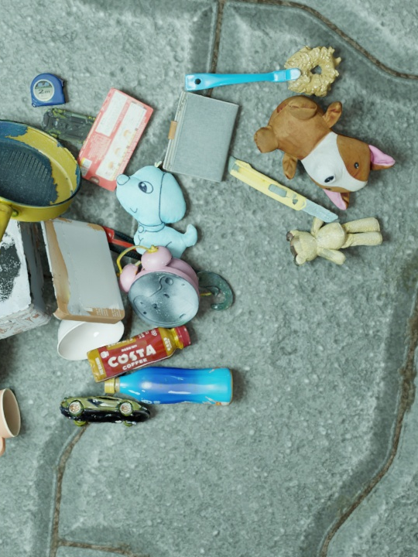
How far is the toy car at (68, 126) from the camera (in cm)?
117.7
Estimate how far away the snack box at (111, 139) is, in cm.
116.9
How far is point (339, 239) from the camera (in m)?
1.15
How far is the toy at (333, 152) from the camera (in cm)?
112.7
